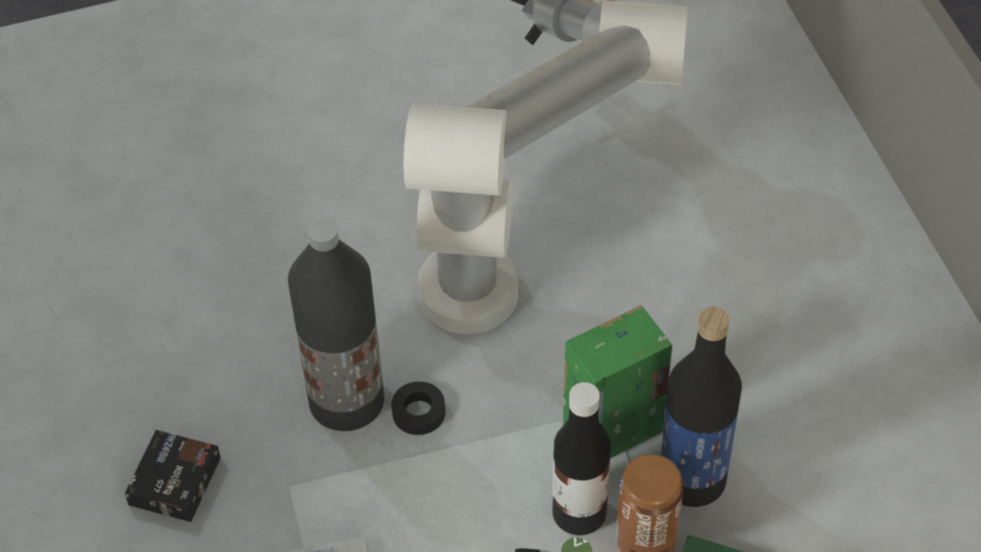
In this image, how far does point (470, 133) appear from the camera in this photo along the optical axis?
189.1 cm

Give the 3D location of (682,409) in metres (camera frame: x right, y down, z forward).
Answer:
(0.198, 0.137, 1.888)

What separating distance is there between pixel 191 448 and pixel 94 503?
0.122 metres

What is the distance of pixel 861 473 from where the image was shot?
2.050 meters

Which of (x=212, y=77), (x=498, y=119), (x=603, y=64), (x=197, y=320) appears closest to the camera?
(x=498, y=119)

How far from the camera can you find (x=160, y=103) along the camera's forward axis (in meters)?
2.410

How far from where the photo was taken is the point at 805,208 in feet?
7.492

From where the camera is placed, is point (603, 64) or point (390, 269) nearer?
point (603, 64)

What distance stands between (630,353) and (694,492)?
0.598 feet

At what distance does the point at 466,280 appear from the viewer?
6.985 ft

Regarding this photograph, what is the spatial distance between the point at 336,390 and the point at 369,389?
41 millimetres

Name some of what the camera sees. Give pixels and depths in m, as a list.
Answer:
- box (623, 376): 1.942 m

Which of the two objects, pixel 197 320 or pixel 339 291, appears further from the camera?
pixel 197 320

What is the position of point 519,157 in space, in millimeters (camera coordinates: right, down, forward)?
(37, -151, 2343)

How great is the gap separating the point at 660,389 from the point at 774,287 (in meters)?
0.279

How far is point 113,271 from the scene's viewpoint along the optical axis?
2242 millimetres

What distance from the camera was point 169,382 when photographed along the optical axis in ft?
7.022

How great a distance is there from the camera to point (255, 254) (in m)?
2.254
